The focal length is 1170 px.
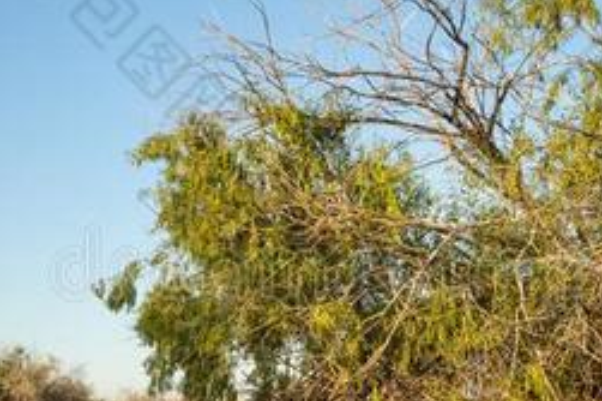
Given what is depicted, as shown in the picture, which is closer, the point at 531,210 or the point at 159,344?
the point at 531,210

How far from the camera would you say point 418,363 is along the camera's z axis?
27.9 ft

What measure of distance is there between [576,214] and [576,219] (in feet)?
0.14

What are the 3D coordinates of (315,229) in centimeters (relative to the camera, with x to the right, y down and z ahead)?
(10, 20, 802)

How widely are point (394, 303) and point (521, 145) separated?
4.62 ft

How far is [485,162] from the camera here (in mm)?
7953

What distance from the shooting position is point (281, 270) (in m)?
8.40

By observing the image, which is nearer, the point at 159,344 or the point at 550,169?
the point at 550,169

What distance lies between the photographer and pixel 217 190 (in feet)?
27.2

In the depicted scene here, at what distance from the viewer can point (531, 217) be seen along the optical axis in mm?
7421

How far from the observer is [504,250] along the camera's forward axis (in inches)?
301

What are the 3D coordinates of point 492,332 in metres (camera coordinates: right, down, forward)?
(1.21, 0.83, 7.32)

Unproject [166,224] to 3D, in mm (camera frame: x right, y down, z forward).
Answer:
(-998, 181, 8763)

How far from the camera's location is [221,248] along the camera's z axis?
27.5 ft

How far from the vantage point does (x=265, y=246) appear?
8.26 metres

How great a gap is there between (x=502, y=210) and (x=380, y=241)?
2.87ft

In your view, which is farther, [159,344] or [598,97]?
[159,344]

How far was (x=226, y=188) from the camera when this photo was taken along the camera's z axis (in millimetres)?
8256

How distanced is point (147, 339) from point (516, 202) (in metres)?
3.14

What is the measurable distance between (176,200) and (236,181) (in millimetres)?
663

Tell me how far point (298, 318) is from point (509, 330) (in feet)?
5.12
